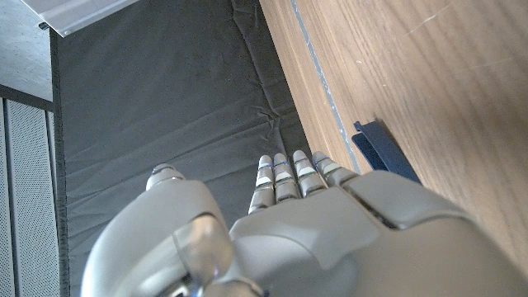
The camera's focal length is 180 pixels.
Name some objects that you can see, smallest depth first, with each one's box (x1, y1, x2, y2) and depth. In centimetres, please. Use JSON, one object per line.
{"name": "dark blue plastic part", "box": [351, 121, 421, 184], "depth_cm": 17.6}
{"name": "black fabric curtain", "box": [51, 0, 309, 296], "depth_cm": 62.2}

